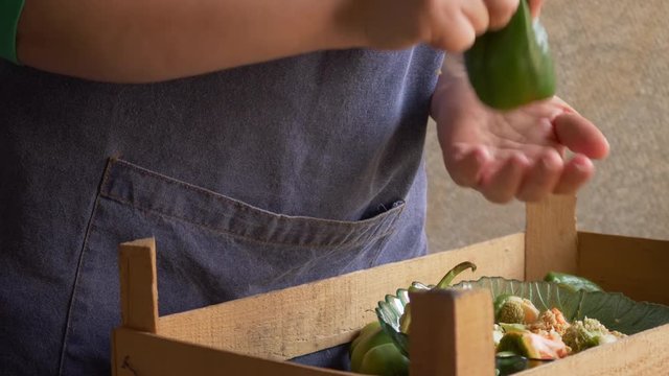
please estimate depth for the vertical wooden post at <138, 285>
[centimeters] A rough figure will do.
Around 127 centimeters.
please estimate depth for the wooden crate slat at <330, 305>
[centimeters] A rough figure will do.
Around 145 centimeters.
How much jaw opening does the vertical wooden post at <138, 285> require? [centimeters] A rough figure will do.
Probably around 3 centimeters.
